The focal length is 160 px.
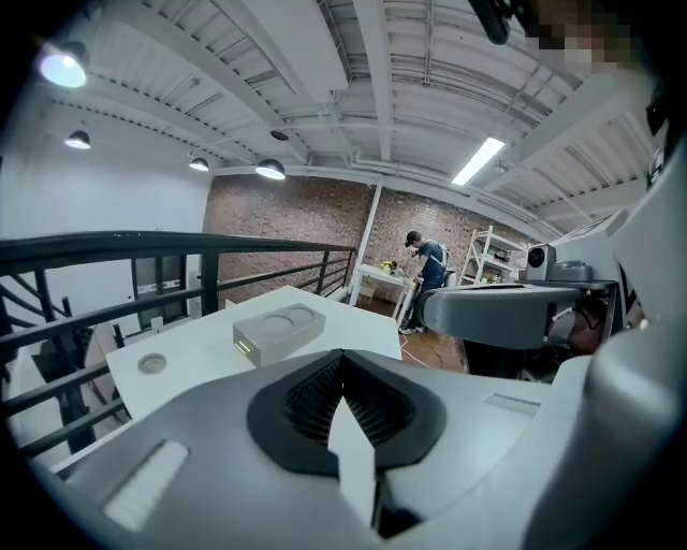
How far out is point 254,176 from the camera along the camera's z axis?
12.037ft

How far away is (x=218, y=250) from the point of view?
0.564m

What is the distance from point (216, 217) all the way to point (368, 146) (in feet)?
15.382

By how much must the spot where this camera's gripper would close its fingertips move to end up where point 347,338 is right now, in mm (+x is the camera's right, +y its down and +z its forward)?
(10, 168, 403)

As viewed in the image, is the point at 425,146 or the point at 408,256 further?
the point at 408,256

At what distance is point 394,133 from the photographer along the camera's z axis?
2.010 metres

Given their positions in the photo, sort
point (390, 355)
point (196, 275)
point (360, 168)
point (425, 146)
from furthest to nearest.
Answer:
point (196, 275) → point (360, 168) → point (425, 146) → point (390, 355)

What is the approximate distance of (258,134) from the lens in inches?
102.59

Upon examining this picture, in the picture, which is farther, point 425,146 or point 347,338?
point 425,146

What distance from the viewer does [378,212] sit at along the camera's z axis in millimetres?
3066

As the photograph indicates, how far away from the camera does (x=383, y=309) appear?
117.52 inches

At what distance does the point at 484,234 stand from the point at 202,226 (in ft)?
24.361

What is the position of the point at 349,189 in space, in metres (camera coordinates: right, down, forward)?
(0.157, -1.709, 3.162)

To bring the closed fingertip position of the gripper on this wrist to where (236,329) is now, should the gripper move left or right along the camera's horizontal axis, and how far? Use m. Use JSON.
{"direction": "left", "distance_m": 0.246}

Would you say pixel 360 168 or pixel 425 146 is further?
pixel 360 168

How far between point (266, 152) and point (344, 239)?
10.234 ft

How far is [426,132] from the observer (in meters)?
1.659

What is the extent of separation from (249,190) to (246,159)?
85.5 centimetres

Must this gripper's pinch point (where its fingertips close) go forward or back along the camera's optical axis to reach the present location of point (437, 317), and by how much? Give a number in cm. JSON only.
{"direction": "back", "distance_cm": 2.3}

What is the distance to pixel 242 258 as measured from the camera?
13.254ft

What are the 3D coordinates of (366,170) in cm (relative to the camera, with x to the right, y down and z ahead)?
(49.4, -203.5, 293.0)

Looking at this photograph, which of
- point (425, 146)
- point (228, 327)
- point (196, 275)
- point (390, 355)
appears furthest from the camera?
point (196, 275)

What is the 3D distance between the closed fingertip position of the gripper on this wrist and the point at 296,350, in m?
0.351

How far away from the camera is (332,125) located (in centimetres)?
168.3

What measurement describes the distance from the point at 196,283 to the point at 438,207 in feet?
21.910

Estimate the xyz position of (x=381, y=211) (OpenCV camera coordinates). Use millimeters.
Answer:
(782, -1199, 3047)

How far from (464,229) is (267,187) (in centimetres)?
450.4
